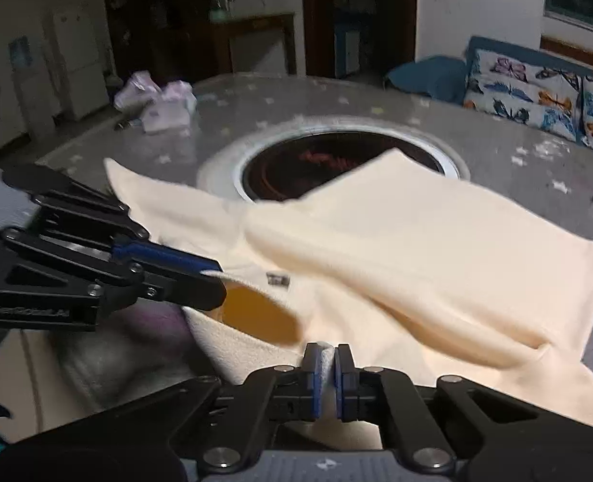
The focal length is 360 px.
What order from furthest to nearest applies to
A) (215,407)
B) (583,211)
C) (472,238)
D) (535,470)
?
(583,211)
(472,238)
(215,407)
(535,470)

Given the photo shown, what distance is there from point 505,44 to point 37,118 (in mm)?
4504

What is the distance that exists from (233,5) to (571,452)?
327.5 centimetres

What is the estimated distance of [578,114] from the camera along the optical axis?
1337 millimetres

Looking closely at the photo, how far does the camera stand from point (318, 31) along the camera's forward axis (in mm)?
2399

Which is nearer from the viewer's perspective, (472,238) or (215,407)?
(215,407)

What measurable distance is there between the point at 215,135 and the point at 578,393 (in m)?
0.539

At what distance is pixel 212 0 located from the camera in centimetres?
245.1

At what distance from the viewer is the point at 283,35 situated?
97.27 inches

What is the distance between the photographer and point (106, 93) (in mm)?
3690

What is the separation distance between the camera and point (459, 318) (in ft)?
0.650

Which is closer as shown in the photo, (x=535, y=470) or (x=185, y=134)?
(x=535, y=470)

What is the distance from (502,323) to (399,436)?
0.581 feet

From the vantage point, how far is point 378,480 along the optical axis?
0.047 m

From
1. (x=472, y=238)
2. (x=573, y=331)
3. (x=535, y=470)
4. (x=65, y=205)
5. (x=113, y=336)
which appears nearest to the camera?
(x=535, y=470)

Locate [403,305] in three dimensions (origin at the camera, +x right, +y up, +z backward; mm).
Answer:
(66, -40, -211)

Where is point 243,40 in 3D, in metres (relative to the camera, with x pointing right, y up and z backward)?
(-0.471, 1.676, -2.628)

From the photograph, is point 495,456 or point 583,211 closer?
point 495,456

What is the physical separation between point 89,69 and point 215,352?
4.585 m

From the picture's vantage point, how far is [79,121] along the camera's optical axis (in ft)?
11.324

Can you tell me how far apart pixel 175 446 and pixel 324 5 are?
2.933 m

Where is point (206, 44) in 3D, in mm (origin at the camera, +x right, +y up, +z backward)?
(-639, 1355, -2152)

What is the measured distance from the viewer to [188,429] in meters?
0.067
